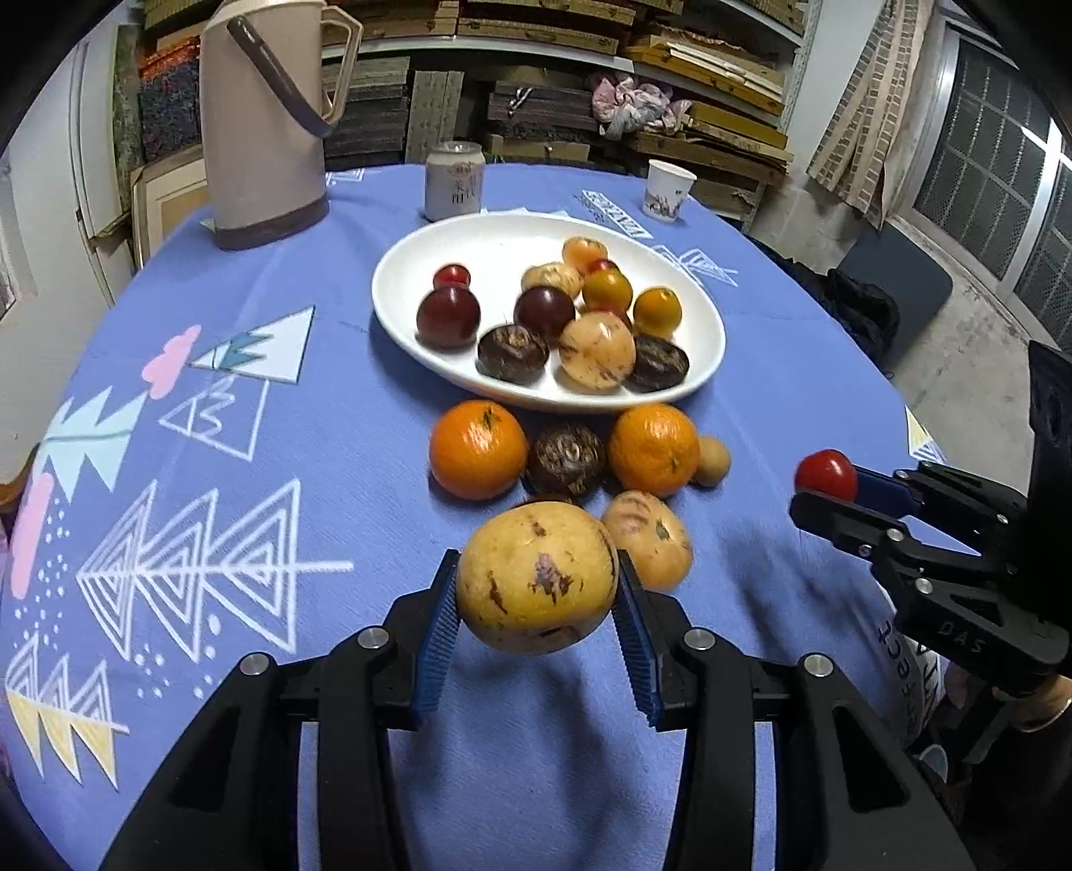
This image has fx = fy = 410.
[request] In the OpenGL convention, where the camera looks down the negative z axis, which object has the more negative z value, the beige thermos jug or the large yellow speckled fruit seen at [537, 573]?
[reply] the beige thermos jug
[request] In a right-to-left scan of the image, is the beige thermos jug met before or after the midpoint?
[reply] after
[request] If the paper cup were moved to exactly where the large yellow speckled fruit seen at [537, 573] is, would it look smaller in the photo?
[reply] no
[request] In a frame centered on the beige thermos jug with image x pointing right, is the x coordinate of the paper cup negative or positive?
[reply] positive
